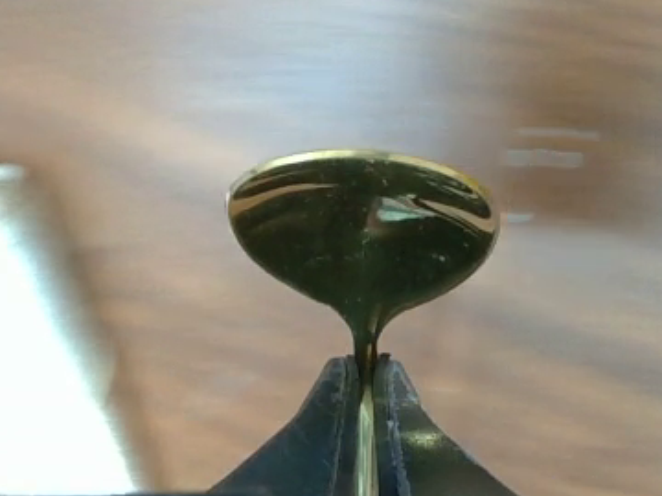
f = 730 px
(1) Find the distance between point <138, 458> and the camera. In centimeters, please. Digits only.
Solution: 29.3
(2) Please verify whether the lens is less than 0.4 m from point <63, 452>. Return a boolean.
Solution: True
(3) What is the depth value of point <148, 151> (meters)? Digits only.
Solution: 0.213
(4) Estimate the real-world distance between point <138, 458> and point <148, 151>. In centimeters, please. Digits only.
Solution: 14.0
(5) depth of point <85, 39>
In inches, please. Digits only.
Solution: 8.0
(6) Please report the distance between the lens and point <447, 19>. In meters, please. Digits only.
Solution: 0.161
